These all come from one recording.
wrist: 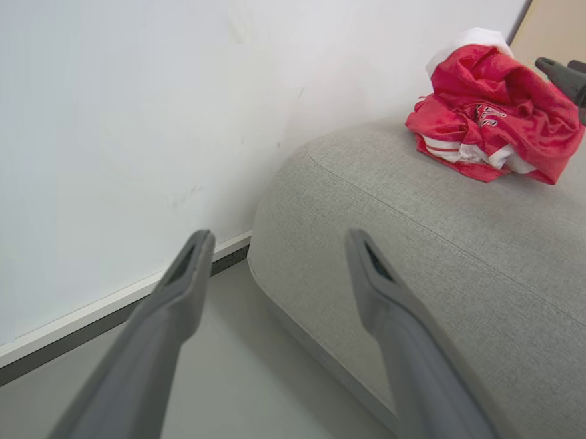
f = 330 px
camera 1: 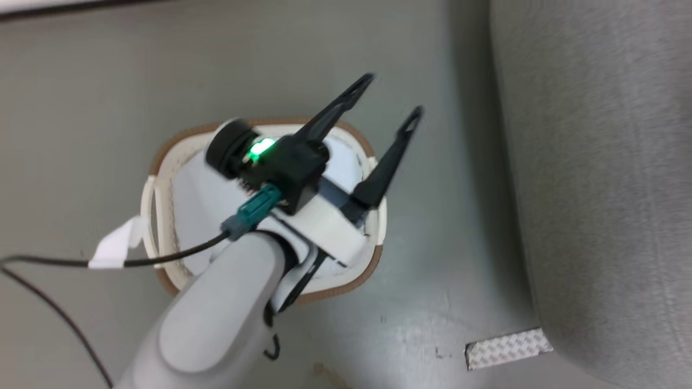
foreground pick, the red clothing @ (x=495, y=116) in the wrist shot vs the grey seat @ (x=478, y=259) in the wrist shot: the grey seat
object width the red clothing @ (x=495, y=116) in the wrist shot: 7.5 in
